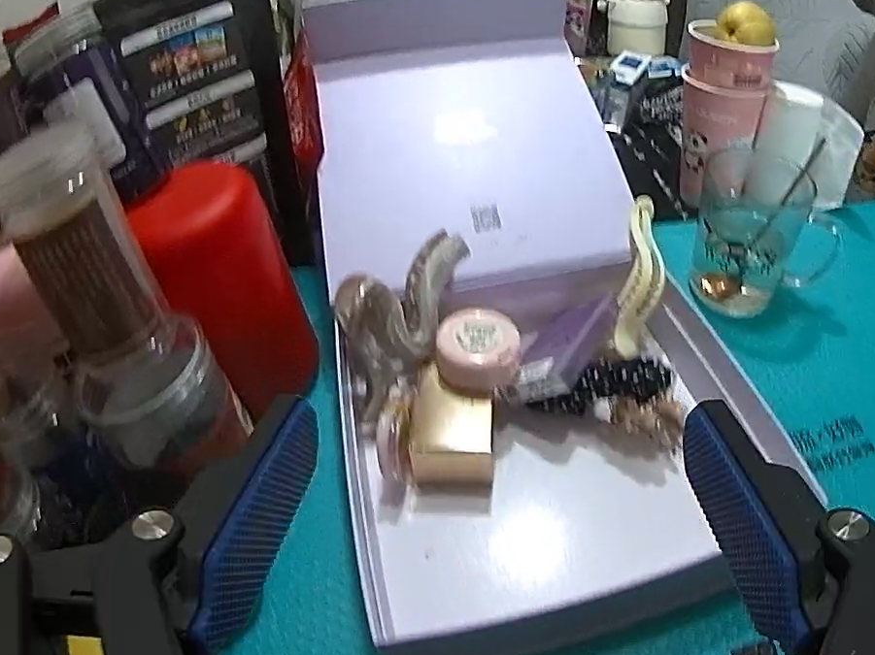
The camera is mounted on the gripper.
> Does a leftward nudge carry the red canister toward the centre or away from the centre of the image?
Away from the centre
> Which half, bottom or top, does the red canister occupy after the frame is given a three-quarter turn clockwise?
Bottom
